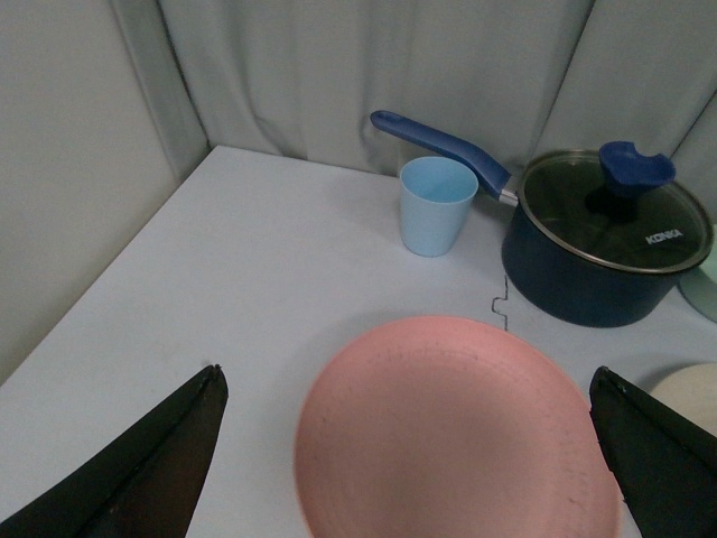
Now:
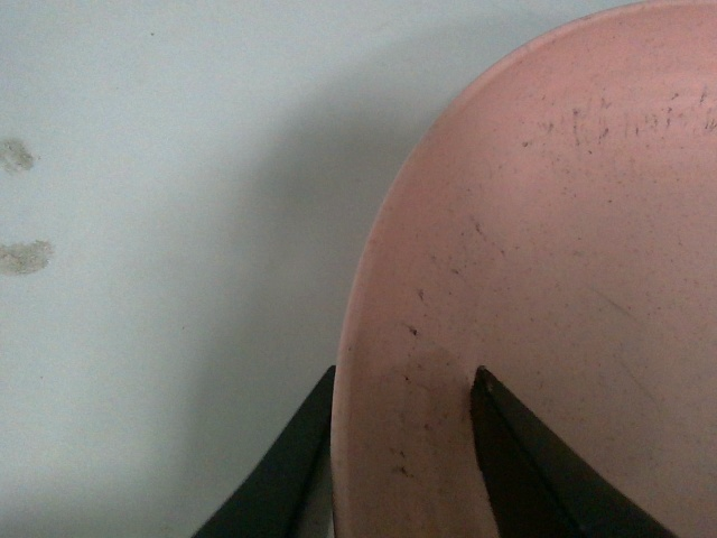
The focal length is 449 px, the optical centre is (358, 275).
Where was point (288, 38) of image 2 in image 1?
[291, 323]
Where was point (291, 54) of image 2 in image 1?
[292, 328]
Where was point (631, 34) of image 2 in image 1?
[393, 328]
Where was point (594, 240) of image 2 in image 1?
[383, 393]
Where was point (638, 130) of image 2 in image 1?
[403, 356]
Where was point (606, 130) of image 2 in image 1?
[391, 356]
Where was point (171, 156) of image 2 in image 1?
[249, 365]
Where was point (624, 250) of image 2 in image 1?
[393, 396]
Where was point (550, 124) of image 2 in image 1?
[369, 356]
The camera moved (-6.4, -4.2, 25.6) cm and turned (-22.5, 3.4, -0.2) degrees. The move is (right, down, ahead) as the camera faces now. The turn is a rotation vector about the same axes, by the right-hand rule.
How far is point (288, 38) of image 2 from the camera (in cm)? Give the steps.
In image 1: (291, 323)
Lens distortion: small
With the camera's turn undone = (291, 323) rotated by (22.5, -3.4, 0.2) degrees = (260, 142)
Parallax in y = 142 - 38 = 104 px
Pixels from centre = 142 - 275 = -133 px
Depth = (focal length × move down - pixels from centre × move ahead) / parallax = (449 × (-4.2) - (-133) × 25.6) / 104 = (-1885.8 - (-3404.8)) / 104 = 1519 / 104 = 14.6 cm
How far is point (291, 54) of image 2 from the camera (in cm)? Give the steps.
In image 1: (292, 328)
Lens distortion: small
With the camera's turn undone = (292, 328) rotated by (22.5, -3.4, 0.2) degrees = (262, 147)
Parallax in y = 147 - 54 = 93 px
Pixels from centre = 147 - 275 = -128 px
Depth = (focal length × move down - pixels from centre × move ahead) / parallax = (449 × (-4.2) - (-128) × 25.6) / 93 = (-1885.8 - (-3276.8)) / 93 = 1391 / 93 = 15.0 cm
